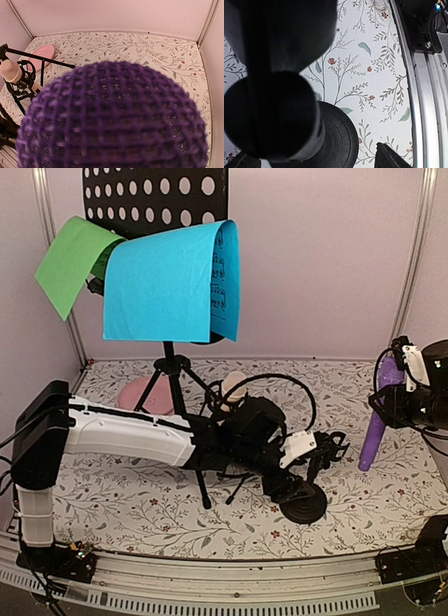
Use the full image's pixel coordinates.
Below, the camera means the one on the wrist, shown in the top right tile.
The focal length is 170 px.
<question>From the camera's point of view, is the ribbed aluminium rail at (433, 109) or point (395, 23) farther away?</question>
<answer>Point (395, 23)</answer>
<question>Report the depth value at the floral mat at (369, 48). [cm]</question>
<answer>Approximately 26.9 cm</answer>
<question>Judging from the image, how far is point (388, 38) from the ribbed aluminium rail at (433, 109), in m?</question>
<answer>Approximately 0.137 m</answer>
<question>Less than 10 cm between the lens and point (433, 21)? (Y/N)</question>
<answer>N</answer>
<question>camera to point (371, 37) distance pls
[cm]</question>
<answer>Approximately 27.8 cm</answer>
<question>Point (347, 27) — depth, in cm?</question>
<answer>Approximately 28.2 cm</answer>
